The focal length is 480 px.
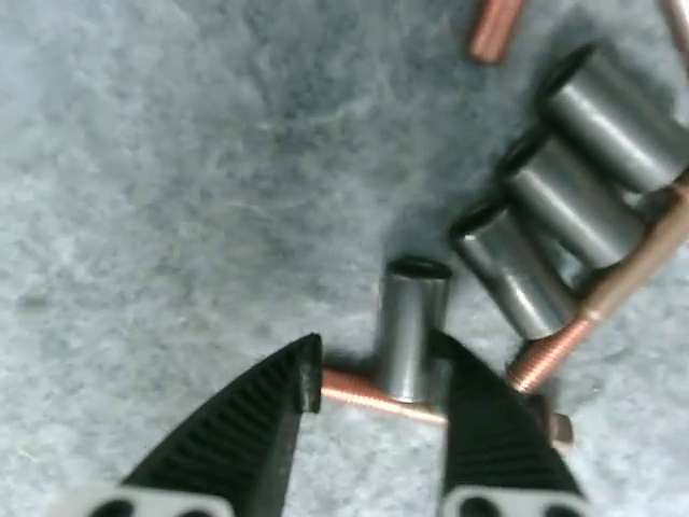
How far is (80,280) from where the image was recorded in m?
0.129

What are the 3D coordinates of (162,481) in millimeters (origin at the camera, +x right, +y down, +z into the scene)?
(-31, 36, 78)

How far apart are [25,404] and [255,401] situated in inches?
3.36

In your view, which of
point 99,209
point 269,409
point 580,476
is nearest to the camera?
point 269,409

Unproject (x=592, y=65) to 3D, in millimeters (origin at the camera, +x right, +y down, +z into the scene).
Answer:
(49, -41, 102)

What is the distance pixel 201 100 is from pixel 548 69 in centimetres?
8.2

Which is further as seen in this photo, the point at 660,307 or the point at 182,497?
the point at 660,307

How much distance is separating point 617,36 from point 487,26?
32 mm

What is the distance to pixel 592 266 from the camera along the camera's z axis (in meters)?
0.121

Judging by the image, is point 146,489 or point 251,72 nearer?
point 146,489

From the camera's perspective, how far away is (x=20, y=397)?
0.457 ft

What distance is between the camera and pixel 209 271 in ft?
0.422

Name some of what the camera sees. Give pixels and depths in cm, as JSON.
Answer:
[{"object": "bolt", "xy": [355, 390], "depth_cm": 13.3}]

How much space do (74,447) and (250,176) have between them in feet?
0.323

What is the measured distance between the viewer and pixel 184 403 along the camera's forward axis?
0.141 meters

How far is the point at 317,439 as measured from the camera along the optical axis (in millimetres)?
146

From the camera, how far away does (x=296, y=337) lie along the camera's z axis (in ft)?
0.443

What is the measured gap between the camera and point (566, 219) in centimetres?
11.5
